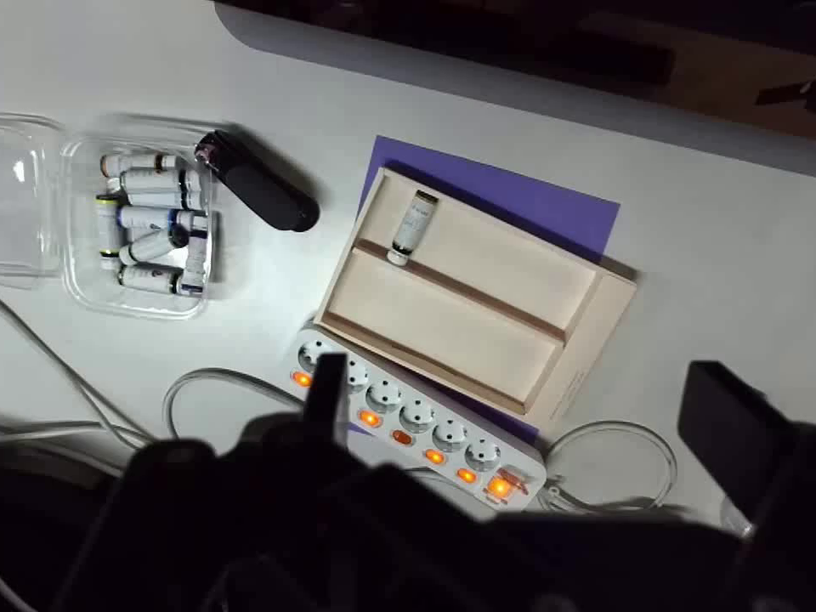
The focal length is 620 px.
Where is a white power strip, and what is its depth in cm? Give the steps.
Pixel: (445, 440)
Endpoints: (285, 358), (532, 499)
Size in pixels = sqrt((532 - 285)^2 + (499 - 358)^2) = 284 px
Real size ≈ 31.0 cm
Distance from the camera = focal length * real size / size in pixels = 620 * 31.0 / 284 = 67.7 cm
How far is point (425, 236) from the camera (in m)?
0.650
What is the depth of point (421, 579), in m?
0.079
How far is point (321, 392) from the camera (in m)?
0.135
